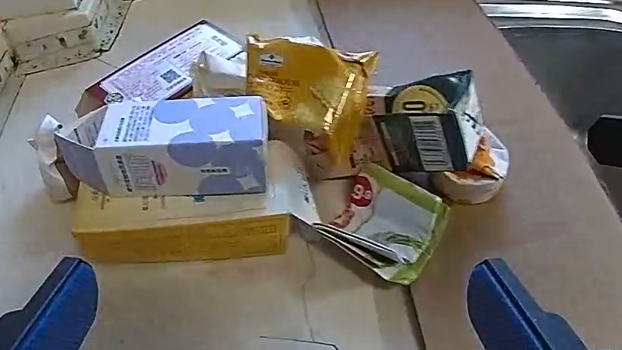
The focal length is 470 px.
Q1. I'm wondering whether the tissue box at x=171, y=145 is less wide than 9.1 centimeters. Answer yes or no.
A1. yes

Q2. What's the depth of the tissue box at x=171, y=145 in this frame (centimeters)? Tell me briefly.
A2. The depth is 21.6 centimeters.

